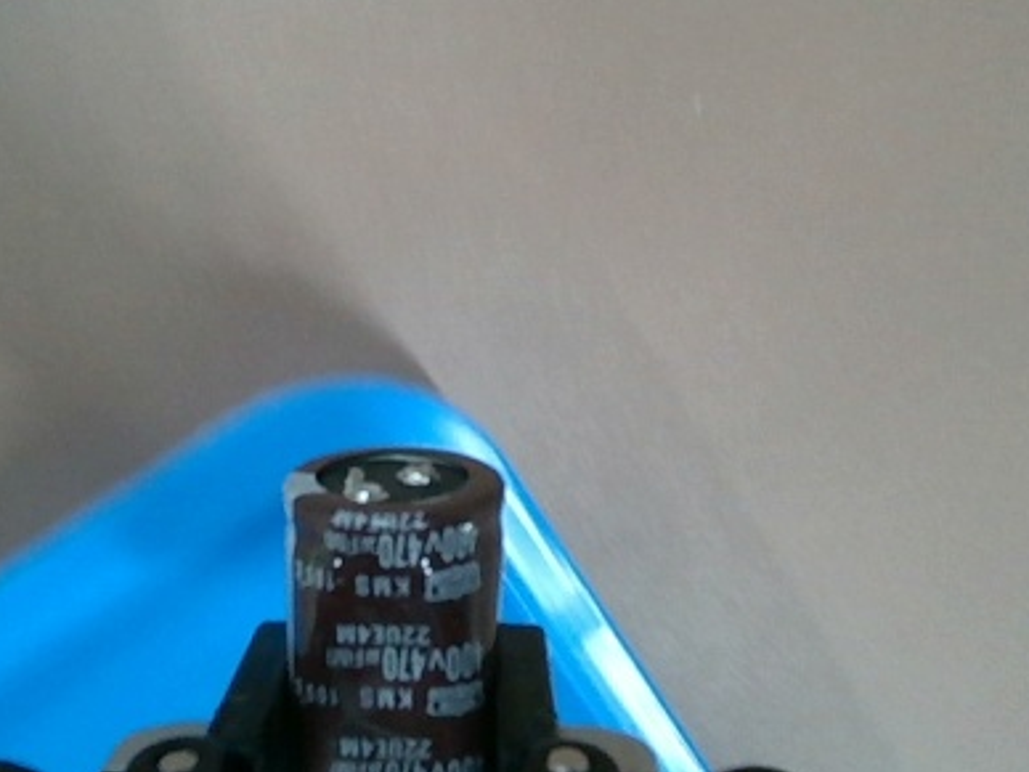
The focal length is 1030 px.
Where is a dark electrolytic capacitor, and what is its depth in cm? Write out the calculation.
Position in the image: (391, 526)
Endpoints: (295, 692), (484, 692)
Size in the image = 484 - 295 = 189 px
Actual size ~ 2.5 cm
Depth = focal length * actual size / size in the image = 1030 * 2.5 / 189 = 13.6 cm
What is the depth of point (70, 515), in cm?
21.0
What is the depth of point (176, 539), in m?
0.183
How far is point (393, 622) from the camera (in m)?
0.130
